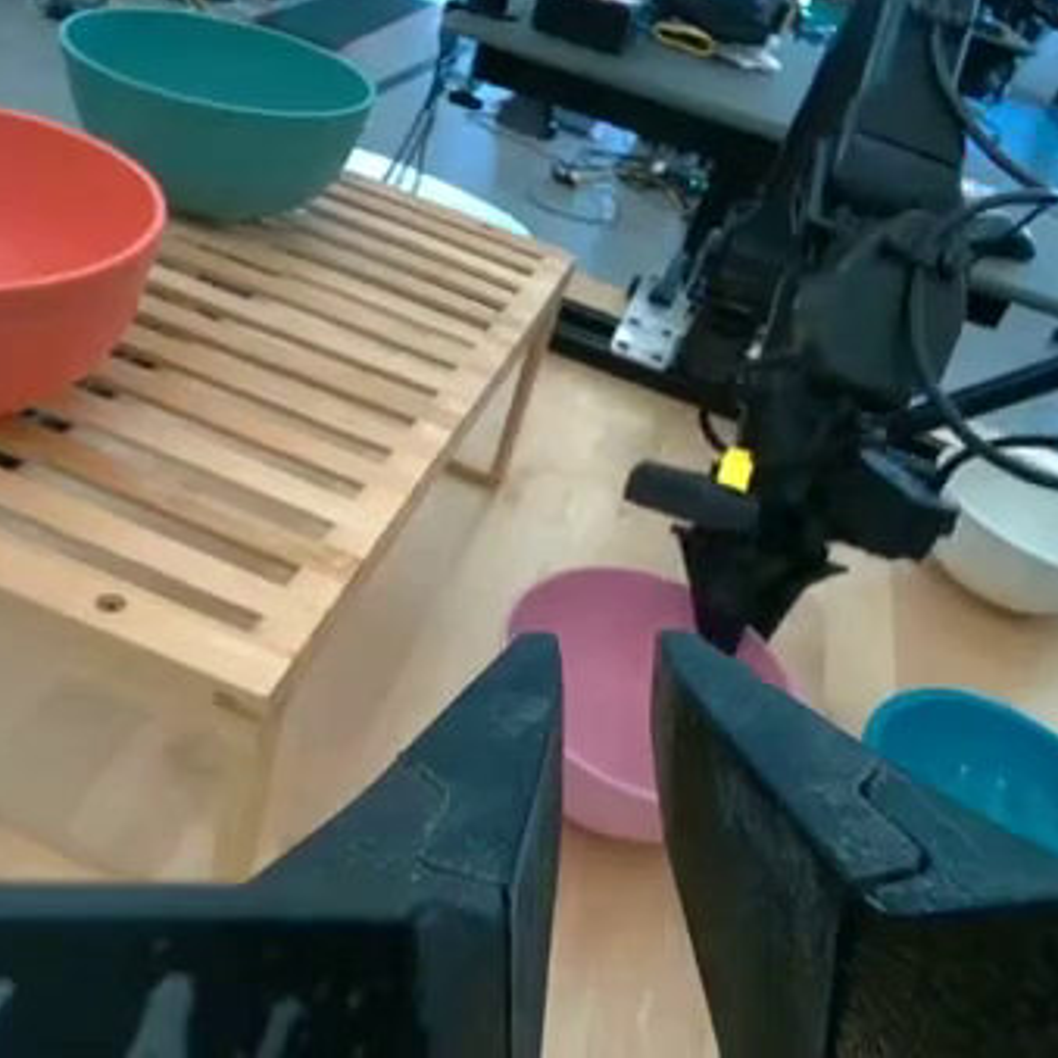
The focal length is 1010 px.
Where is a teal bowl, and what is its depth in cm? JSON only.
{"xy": [188, 63], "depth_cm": 54.6}
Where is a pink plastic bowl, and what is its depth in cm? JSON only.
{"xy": [607, 607], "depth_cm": 52.9}
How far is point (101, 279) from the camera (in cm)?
30.6
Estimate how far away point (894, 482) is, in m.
0.458
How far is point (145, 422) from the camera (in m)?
0.368
